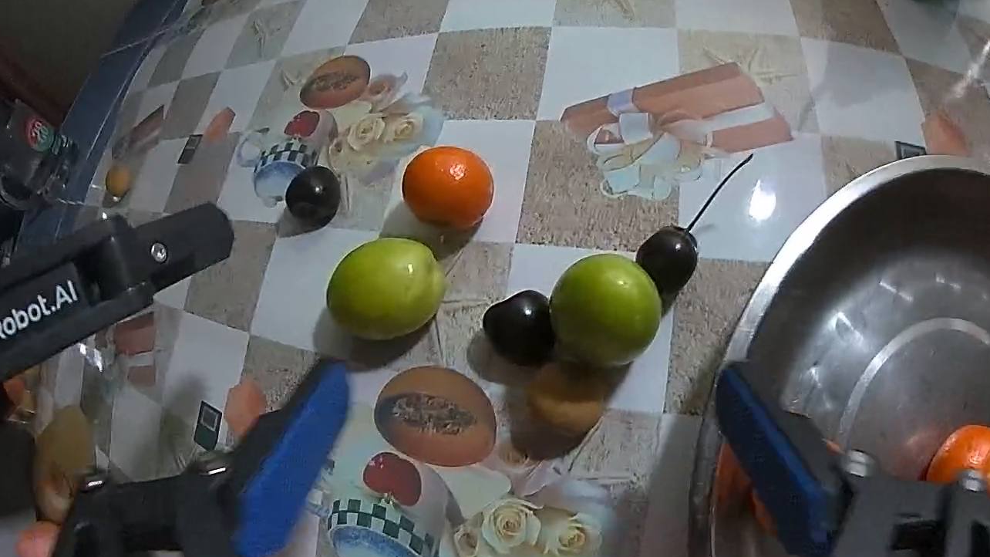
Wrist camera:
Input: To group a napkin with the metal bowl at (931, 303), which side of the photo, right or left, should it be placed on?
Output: Right.
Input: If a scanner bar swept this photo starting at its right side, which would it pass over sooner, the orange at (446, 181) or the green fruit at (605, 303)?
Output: The green fruit.
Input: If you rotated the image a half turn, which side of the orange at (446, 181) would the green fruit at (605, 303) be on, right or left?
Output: Left.
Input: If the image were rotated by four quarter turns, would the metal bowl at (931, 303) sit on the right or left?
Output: Right.
